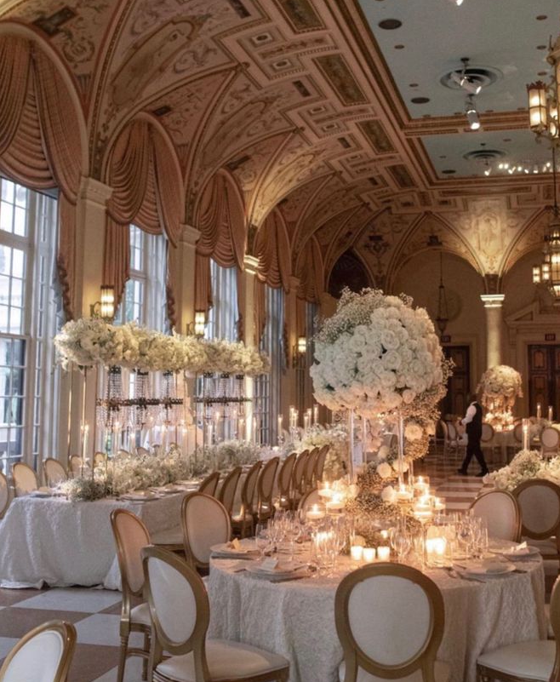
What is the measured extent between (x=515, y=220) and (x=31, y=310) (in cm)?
1341

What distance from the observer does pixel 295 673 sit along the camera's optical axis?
11.7ft

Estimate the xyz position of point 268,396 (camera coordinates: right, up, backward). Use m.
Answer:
(-0.25, -1.19, -17.37)

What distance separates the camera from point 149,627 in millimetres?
4221

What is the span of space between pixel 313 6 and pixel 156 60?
80.9 inches

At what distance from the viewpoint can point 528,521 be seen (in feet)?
21.5

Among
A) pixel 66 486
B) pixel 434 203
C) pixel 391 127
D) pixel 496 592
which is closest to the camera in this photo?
pixel 496 592

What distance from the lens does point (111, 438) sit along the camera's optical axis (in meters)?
9.96

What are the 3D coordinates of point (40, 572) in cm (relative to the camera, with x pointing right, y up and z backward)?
(-197, -191, -667)

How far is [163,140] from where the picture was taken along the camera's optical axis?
12.0 meters

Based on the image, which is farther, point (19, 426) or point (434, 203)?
point (434, 203)

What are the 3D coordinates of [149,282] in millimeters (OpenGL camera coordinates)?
(-1960, 882, -12125)

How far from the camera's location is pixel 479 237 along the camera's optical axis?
2030 cm

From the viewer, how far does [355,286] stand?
2275 centimetres

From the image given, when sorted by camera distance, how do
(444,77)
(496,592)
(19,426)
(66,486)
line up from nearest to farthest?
(496,592) → (66,486) → (19,426) → (444,77)

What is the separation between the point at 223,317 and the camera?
15.0m

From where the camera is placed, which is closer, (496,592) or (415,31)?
(496,592)

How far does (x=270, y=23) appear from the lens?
32.2 feet

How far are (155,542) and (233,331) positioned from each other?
901cm

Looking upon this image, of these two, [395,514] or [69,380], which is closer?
[395,514]

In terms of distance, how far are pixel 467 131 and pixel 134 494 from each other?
9441 mm

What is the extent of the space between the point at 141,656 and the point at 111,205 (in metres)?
7.13

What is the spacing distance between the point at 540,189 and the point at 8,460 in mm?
13228
